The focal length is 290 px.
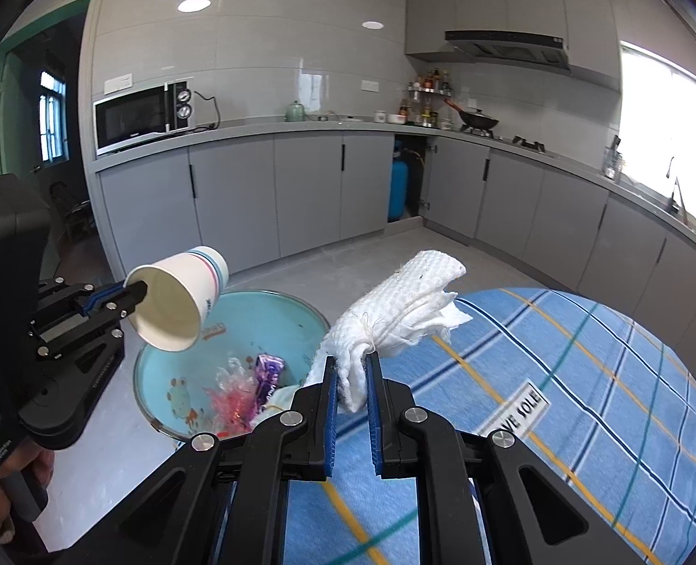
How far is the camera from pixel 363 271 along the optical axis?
1.584 metres

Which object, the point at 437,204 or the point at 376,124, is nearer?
the point at 376,124

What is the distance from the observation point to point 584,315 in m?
0.302

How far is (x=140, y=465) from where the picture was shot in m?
0.573

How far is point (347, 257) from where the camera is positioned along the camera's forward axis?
5.629ft

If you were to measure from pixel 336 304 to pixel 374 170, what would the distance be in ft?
2.818

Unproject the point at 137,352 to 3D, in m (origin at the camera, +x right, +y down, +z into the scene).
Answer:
(-0.906, 0.295, 0.958)

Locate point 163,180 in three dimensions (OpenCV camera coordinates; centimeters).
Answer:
(-74.9, -42.3, 93.4)

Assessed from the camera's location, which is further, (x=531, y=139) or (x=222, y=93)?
(x=531, y=139)

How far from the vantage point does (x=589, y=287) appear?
1.280 m

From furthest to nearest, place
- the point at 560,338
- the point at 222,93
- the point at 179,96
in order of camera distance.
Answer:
the point at 222,93, the point at 179,96, the point at 560,338

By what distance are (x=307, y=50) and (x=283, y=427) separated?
2.170 m

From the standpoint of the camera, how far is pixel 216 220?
118.4cm

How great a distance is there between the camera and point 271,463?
5.5 cm

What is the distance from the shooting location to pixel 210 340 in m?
0.363

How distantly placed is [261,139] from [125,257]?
2.619 feet

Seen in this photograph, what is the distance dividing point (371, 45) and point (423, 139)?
0.926 meters
